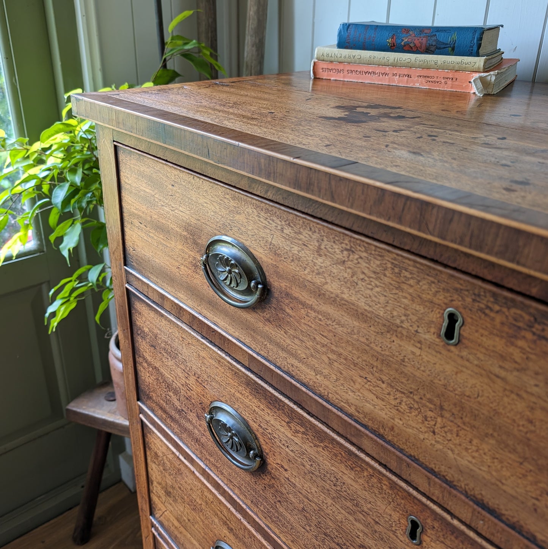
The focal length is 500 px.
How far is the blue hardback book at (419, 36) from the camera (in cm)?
68.7
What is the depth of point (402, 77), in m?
0.712
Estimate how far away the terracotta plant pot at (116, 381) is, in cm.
114.4
